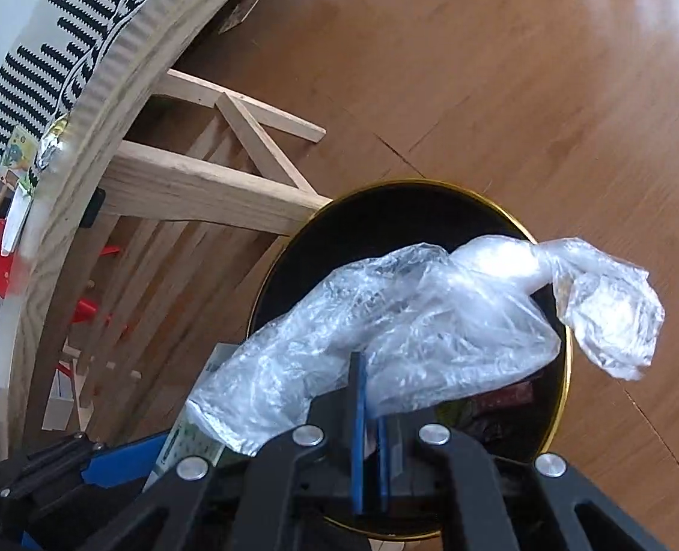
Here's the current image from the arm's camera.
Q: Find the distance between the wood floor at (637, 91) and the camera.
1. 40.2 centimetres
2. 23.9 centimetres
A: 1. 40.2 centimetres
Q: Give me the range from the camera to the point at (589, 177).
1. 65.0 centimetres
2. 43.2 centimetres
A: 2. 43.2 centimetres
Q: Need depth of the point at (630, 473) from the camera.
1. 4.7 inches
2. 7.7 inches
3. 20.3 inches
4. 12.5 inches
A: 4. 12.5 inches
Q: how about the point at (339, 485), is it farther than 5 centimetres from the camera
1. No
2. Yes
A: 2. Yes
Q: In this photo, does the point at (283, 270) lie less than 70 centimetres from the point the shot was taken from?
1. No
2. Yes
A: 2. Yes
